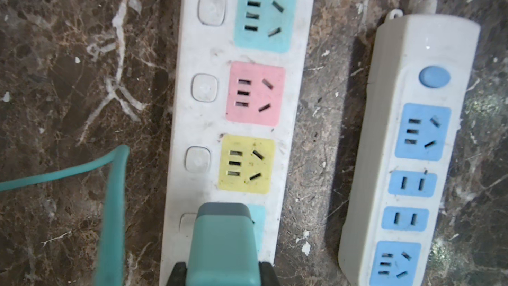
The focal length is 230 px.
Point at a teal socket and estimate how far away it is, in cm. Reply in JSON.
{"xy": [265, 16], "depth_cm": 13.7}
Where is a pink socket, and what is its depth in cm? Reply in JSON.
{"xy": [254, 94], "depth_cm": 14.3}
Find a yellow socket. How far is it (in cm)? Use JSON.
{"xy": [247, 164], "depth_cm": 15.0}
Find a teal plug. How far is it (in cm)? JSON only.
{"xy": [223, 243], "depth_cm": 8.8}
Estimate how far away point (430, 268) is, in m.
0.202
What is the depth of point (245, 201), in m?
0.153
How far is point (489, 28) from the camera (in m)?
0.175
